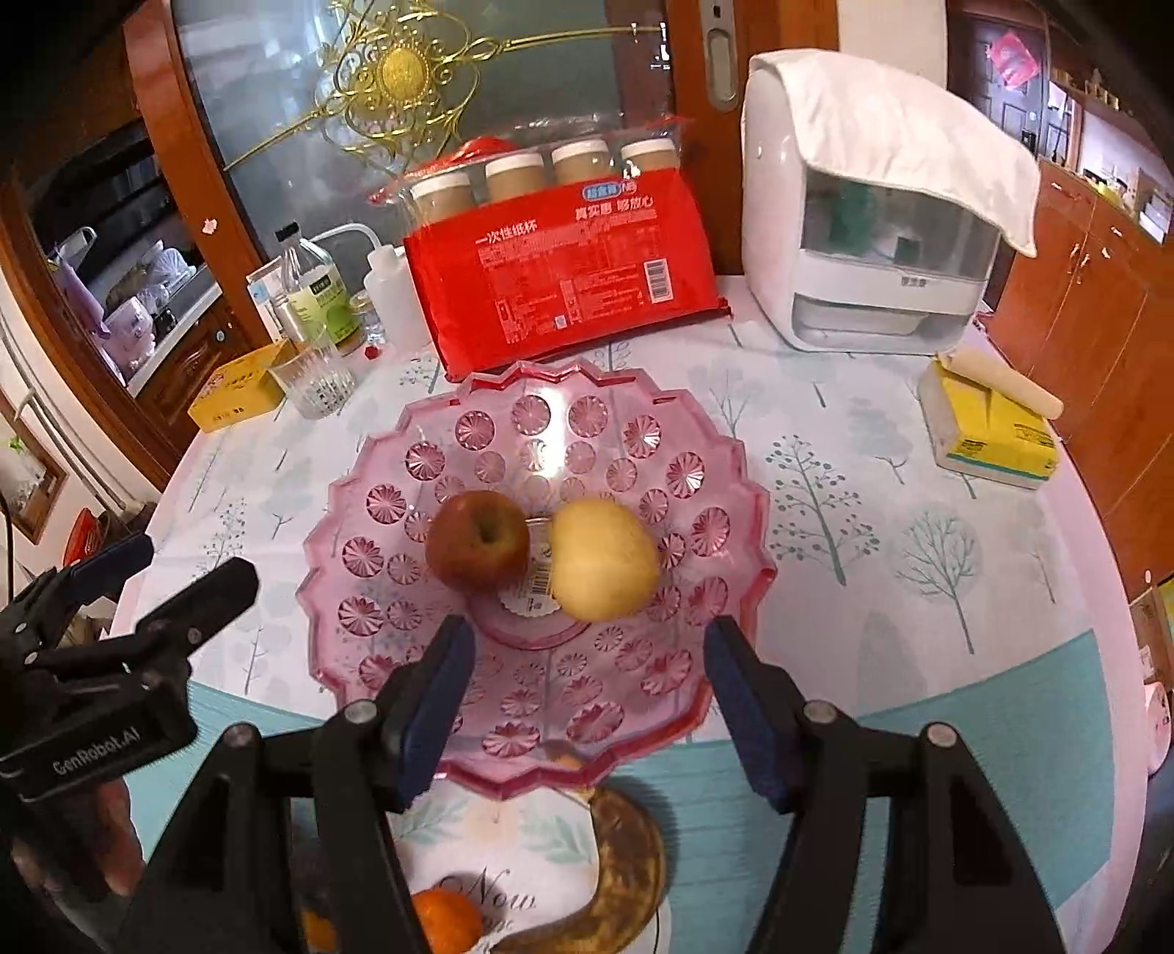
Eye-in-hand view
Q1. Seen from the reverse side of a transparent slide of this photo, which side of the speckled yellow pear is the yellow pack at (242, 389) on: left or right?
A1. Right.

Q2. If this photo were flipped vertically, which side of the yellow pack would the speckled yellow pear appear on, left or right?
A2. Right.

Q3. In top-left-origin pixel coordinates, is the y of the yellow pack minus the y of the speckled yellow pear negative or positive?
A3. Negative.

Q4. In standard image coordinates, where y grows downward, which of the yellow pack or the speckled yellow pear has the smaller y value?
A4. The yellow pack.

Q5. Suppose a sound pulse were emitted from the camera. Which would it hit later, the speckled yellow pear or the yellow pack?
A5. The yellow pack.

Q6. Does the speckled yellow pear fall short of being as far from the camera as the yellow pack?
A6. Yes.

